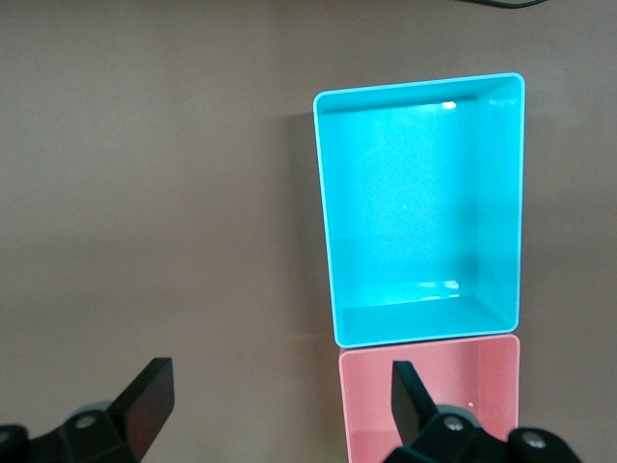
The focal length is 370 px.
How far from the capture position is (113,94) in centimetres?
51.2

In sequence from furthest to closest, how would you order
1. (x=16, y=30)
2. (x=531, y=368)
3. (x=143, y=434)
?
(x=531, y=368)
(x=16, y=30)
(x=143, y=434)

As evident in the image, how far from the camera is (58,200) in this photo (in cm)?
54.2

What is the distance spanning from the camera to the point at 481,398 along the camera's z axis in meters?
0.604

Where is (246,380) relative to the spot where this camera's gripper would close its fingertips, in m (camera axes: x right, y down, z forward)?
(-0.094, 0.180, 0.441)

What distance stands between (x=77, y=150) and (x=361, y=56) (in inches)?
16.53

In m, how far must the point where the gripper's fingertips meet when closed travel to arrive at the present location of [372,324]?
0.382

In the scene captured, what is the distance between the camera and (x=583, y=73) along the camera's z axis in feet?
1.666

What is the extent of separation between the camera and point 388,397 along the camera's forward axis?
24.05 inches

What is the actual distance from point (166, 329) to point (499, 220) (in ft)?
1.691

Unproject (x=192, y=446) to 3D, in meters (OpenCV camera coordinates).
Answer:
(-0.202, 0.363, 0.630)

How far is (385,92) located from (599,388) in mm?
598

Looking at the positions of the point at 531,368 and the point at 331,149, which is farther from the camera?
the point at 531,368

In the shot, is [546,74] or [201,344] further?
[201,344]

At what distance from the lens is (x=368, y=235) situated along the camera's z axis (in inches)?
21.87

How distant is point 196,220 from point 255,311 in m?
0.166

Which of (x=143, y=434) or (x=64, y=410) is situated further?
(x=64, y=410)

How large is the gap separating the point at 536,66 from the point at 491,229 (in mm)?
231

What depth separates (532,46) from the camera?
50.0 cm

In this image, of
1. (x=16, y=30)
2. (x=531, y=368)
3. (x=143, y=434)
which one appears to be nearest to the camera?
(x=143, y=434)

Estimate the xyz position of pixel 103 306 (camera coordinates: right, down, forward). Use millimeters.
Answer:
(-323, 114, 577)

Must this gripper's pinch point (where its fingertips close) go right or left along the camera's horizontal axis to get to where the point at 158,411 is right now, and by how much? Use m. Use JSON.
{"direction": "left", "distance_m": 0.045}

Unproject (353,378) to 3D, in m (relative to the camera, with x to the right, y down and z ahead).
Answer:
(0.069, 0.235, 0.602)

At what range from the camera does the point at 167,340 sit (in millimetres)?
589

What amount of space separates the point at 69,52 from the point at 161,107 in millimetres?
139

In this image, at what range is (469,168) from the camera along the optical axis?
1.752ft

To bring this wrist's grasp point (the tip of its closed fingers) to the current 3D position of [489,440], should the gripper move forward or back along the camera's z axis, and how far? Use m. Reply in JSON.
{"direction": "back", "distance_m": 0.059}
